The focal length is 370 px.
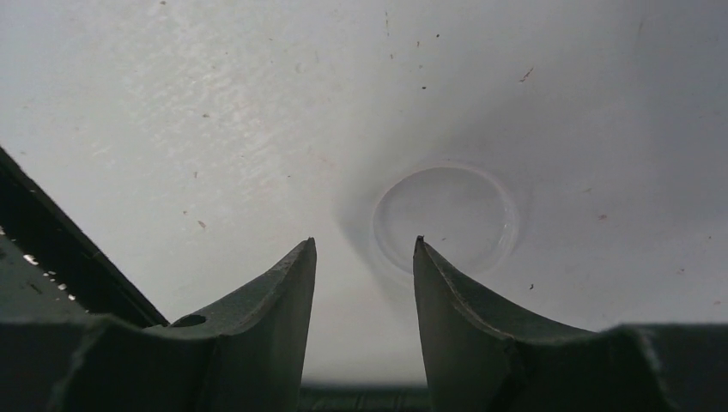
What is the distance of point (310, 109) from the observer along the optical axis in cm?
14.8

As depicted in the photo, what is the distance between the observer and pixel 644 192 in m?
0.160

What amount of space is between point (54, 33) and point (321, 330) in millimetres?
173

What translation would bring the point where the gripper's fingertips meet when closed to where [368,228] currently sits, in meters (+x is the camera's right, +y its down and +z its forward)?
(0.002, -0.006, 0.022)

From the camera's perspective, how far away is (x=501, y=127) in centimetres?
15.0

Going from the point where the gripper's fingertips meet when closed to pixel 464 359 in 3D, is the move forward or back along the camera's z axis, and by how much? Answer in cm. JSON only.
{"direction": "back", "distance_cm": 7.9}

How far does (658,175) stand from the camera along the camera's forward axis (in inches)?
6.17

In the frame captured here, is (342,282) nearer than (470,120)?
No

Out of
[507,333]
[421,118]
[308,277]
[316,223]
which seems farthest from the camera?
[316,223]

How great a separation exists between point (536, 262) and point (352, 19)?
13.6 cm

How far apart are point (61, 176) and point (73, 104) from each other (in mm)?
36

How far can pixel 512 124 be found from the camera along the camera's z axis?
14.9cm

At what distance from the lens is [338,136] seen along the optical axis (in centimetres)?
15.3

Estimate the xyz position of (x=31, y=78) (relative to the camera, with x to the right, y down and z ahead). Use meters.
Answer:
(-0.133, -0.051, 0.146)

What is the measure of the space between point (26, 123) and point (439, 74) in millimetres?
172

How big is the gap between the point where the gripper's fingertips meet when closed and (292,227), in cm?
4.1

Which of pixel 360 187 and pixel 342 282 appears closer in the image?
pixel 360 187

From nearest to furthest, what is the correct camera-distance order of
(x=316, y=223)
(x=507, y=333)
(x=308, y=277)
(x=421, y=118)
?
1. (x=507, y=333)
2. (x=308, y=277)
3. (x=421, y=118)
4. (x=316, y=223)

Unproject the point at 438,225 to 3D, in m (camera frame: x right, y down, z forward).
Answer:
(0.033, 0.009, 0.170)

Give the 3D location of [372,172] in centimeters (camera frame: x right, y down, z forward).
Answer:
(0.2, -1.4, 15.9)

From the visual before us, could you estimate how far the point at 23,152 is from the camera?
0.159 meters

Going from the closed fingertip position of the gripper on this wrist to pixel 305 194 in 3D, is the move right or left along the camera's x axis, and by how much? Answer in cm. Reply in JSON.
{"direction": "left", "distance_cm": 2.6}

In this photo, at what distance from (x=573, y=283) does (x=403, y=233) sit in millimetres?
90

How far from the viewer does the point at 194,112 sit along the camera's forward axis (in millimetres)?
150

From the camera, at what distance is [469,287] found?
3.79 inches

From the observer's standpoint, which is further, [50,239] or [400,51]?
[50,239]

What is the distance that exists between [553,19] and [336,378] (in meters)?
0.207
